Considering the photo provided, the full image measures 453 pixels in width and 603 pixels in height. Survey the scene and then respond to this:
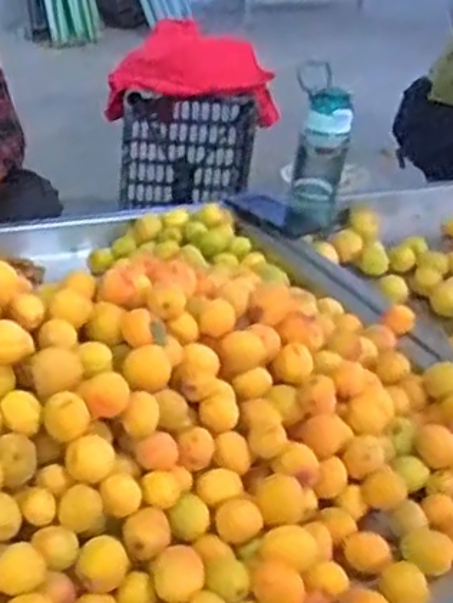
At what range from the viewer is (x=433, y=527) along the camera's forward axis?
79.1cm

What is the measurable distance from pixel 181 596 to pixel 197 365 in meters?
0.219

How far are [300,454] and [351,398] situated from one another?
0.114 metres

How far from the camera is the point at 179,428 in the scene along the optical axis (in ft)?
2.494

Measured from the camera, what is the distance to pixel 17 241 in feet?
3.963

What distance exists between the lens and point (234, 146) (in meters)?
1.955

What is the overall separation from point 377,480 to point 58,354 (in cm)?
32.1

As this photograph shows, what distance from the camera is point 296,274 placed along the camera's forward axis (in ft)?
3.886

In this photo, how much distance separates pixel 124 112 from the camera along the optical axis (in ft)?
6.492

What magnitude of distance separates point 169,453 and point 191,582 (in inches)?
4.75

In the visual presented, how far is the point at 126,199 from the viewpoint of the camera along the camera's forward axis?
2058 mm

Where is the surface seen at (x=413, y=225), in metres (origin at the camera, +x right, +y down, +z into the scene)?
(0.320, -0.128, 1.550)

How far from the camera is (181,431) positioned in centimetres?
75.6

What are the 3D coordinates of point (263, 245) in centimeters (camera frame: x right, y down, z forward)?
(4.9, -7.8, 124.6)

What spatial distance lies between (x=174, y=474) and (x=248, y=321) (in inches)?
8.13

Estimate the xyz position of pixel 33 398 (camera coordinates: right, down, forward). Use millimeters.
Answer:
(-166, 84, 700)

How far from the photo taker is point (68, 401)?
0.685 m

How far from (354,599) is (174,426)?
0.697 ft
